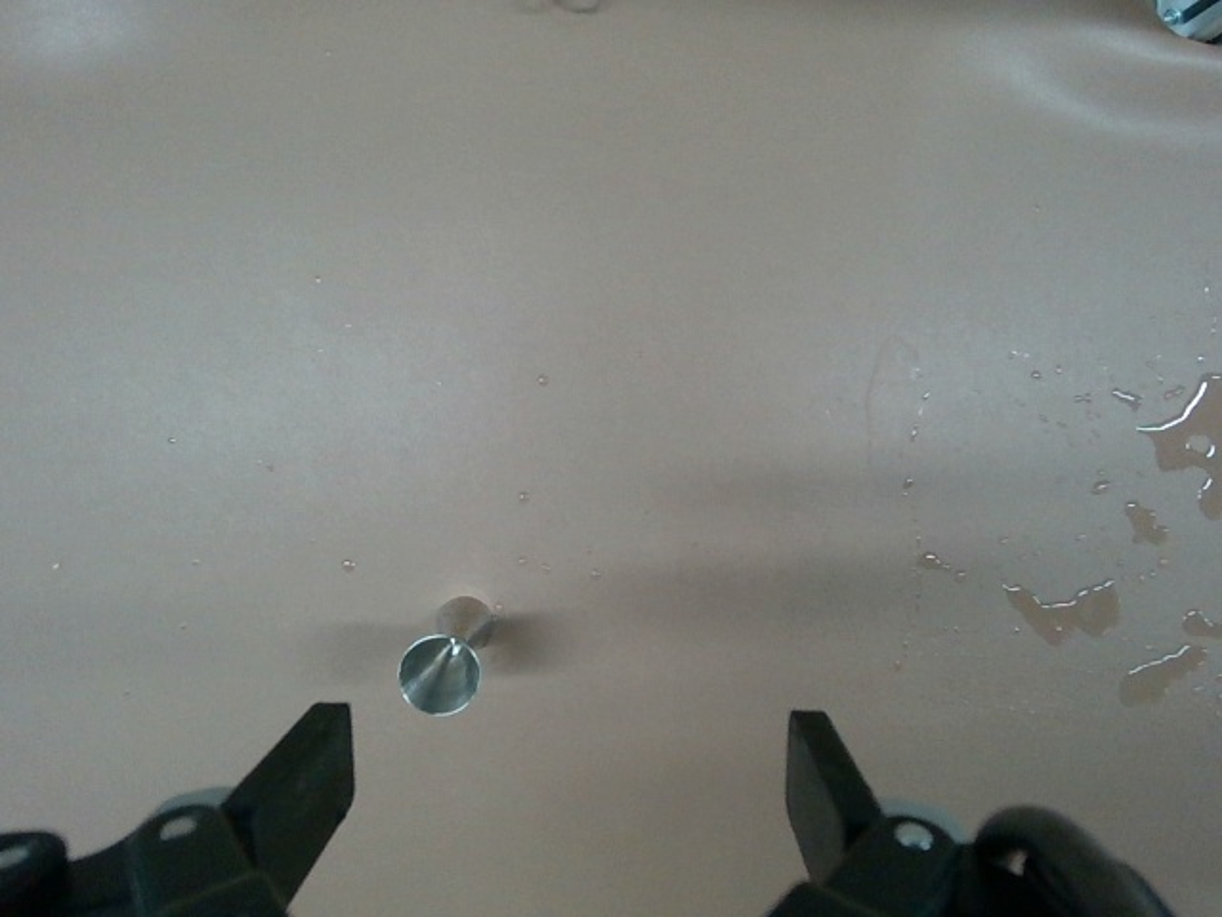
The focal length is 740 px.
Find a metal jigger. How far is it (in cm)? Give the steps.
Position in the image: (440, 669)
Opposite edges: (420, 640), (479, 670)
Size in pixels = √((479 − 420)² + (670 − 640)²) = 66 px
Real size ≈ 3.9 cm
Distance = focal length × real size ÷ size in pixels = 740 × 3.9 ÷ 66 = 43.7 cm
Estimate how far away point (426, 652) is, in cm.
43.4
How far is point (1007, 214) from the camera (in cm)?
55.9
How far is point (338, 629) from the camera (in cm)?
53.9
